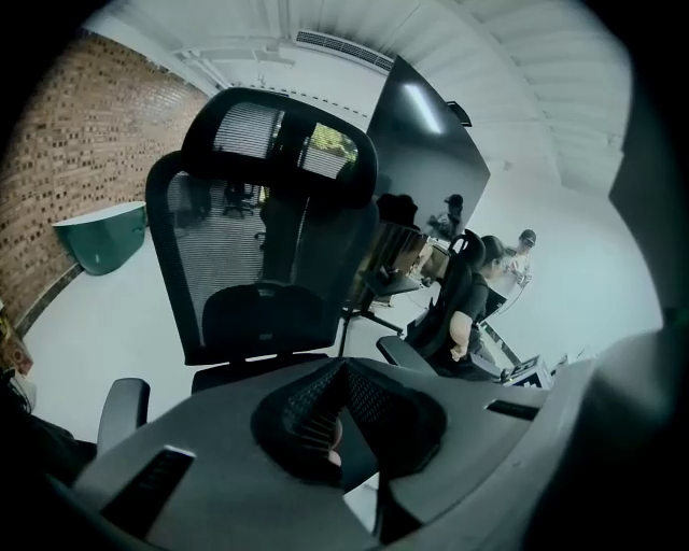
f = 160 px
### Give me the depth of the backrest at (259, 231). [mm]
272 millimeters, roughly.

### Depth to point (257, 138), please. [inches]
That's 7.7 inches.

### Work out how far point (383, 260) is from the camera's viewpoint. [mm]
1105 millimeters from the camera.

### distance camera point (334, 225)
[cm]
The depth is 33.2 centimeters.

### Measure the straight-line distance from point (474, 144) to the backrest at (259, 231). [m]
About 1.250 meters apart.

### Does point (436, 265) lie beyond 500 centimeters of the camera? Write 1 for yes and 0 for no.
0

